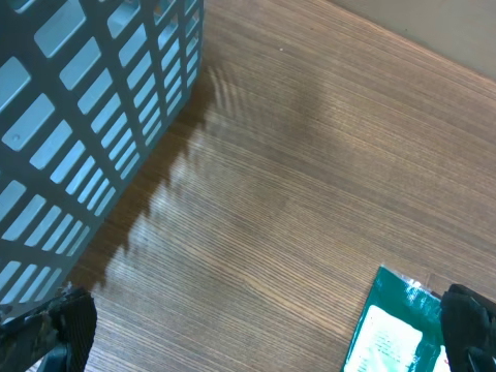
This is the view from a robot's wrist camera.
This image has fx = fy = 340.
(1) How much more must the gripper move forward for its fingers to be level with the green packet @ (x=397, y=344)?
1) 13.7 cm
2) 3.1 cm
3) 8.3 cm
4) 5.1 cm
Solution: 1) 13.7 cm
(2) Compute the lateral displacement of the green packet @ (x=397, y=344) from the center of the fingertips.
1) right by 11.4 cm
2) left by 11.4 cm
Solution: 1) right by 11.4 cm
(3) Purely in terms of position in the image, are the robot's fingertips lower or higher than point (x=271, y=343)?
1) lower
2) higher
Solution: 2) higher
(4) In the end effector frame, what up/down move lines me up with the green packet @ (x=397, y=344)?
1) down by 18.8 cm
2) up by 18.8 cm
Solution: 1) down by 18.8 cm
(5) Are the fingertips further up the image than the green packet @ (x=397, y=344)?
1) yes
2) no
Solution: 1) yes
